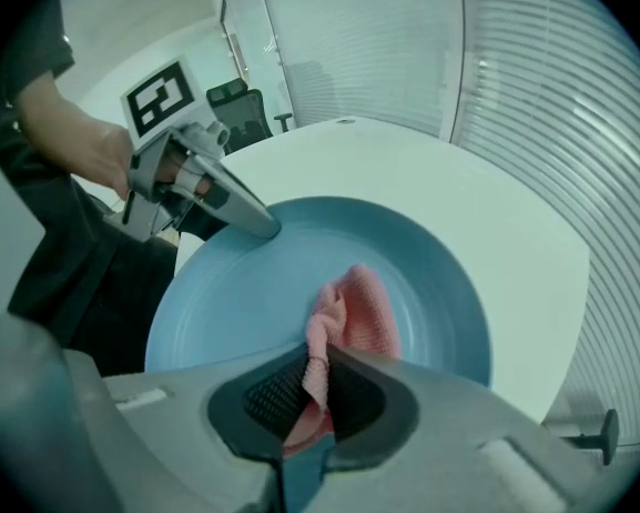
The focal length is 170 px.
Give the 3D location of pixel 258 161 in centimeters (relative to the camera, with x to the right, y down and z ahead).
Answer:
(-14.9, -23.2, 36.4)

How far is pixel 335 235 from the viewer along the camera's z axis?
0.549 ft

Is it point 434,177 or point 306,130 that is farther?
point 306,130

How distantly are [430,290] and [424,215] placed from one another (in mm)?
111

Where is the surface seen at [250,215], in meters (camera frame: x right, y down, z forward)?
(-0.065, -0.038, 0.146)

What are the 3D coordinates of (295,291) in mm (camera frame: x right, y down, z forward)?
(-22, 31, 146)

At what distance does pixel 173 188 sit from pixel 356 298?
7.20 inches

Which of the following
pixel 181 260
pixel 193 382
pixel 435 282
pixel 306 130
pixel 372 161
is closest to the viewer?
pixel 193 382

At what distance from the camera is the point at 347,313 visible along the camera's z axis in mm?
122

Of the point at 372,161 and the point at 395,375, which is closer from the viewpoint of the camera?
the point at 395,375

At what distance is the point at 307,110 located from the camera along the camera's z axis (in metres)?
0.816

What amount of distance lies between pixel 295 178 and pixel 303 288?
0.704ft

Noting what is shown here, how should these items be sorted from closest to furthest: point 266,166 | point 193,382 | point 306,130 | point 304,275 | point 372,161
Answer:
point 193,382
point 304,275
point 372,161
point 266,166
point 306,130

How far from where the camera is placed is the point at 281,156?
35.7 cm

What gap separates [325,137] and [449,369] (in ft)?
1.672

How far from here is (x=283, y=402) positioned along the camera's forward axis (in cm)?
7.1

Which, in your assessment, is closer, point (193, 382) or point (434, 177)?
point (193, 382)

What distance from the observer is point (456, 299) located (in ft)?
0.330

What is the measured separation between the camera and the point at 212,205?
12.6 cm

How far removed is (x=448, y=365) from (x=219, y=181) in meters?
0.223

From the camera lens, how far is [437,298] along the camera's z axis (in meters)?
0.110

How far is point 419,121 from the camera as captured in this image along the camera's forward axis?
0.357 meters

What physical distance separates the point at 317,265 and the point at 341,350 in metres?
0.080
